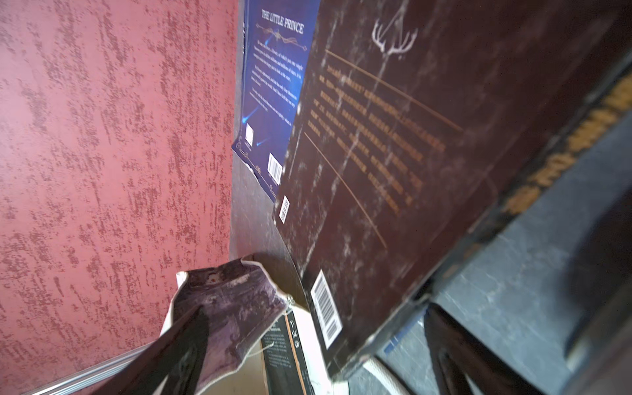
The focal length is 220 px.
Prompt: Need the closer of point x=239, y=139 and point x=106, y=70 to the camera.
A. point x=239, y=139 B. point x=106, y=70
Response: A

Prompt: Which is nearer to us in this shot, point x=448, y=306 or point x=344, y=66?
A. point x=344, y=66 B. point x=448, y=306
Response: A

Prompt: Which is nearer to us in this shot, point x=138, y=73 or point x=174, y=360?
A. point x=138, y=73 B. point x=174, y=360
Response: B

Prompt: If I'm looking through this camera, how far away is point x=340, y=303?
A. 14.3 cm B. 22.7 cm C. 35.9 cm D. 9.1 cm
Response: A

